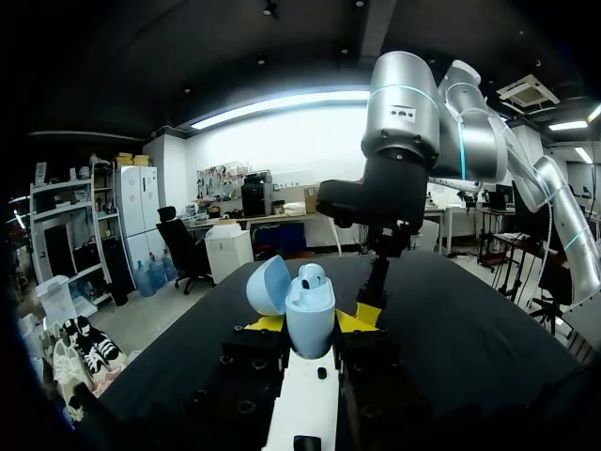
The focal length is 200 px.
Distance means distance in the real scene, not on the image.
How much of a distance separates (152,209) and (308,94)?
9.970ft

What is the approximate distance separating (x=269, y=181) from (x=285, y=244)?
0.959 meters

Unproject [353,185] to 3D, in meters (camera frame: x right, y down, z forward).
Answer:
(0.038, -0.049, 0.183)

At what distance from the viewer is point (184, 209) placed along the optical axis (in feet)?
10.460

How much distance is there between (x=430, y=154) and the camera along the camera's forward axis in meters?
0.170

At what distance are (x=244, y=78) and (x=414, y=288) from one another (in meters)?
3.574

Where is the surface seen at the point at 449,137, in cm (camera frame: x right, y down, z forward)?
(17.8, -13.1, 19.3)

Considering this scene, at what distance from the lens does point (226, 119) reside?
9.459ft

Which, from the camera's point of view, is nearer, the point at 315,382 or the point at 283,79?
the point at 315,382

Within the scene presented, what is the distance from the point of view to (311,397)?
16.3 cm

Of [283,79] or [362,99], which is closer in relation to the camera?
[283,79]

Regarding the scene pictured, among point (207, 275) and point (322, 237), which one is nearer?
point (207, 275)

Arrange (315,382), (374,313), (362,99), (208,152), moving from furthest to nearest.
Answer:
(208,152), (362,99), (315,382), (374,313)

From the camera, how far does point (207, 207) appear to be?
3.230 meters

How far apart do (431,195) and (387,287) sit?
7.994 ft

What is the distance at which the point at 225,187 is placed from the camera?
3.138 metres

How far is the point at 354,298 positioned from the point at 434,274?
234mm

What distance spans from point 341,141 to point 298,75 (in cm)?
130.4

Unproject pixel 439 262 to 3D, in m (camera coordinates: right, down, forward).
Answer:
(0.376, 0.078, 0.511)

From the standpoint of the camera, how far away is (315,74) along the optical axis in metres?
2.263

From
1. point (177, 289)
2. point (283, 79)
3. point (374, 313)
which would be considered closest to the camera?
point (374, 313)

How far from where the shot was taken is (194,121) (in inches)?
103.70

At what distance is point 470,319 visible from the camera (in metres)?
0.241
